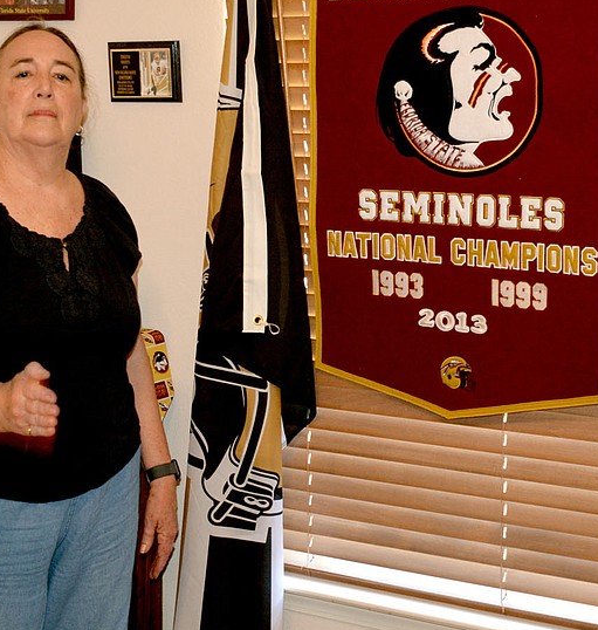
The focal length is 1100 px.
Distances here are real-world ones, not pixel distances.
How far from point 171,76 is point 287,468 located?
0.84 meters

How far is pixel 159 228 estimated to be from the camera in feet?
7.69

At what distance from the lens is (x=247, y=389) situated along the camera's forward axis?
2.09m

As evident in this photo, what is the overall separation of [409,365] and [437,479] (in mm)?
231

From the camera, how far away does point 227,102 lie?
204 centimetres

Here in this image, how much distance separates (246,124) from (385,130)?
0.84ft

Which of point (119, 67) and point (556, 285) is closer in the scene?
point (556, 285)

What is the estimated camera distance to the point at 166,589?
2.45 metres

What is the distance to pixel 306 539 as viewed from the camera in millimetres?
2269

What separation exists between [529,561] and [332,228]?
71 cm

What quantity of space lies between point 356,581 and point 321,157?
845 mm

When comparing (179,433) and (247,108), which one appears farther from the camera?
(179,433)

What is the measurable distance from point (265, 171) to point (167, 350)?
523mm

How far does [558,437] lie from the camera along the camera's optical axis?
200cm

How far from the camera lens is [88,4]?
234cm

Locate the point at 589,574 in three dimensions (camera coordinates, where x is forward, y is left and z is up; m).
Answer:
(2.01, -0.52, -0.46)

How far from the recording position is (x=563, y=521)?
6.61ft

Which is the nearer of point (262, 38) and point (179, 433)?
point (262, 38)

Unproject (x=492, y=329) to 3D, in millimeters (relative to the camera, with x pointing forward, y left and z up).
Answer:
(1972, -343, -26)

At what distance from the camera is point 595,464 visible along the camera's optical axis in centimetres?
197

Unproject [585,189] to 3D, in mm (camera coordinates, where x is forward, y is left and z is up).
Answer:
(1878, -485, 213)
